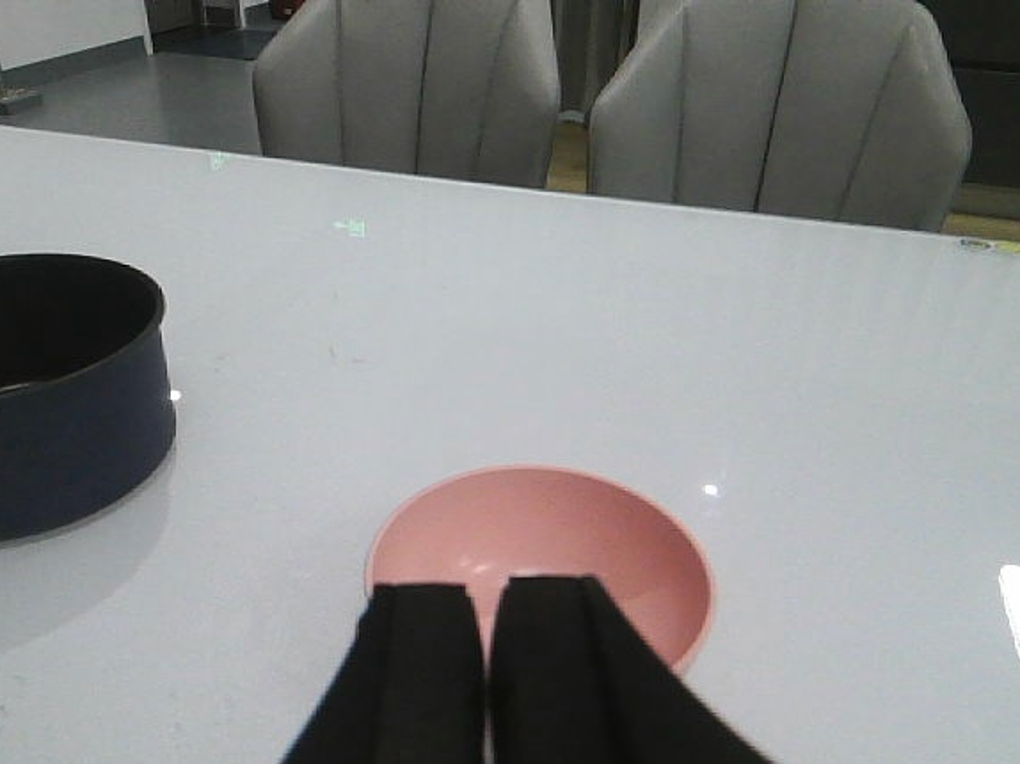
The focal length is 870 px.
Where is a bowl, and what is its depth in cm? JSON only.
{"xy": [489, 525], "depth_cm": 39.7}
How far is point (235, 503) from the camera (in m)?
0.460
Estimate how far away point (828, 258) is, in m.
0.764
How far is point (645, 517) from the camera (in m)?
0.380
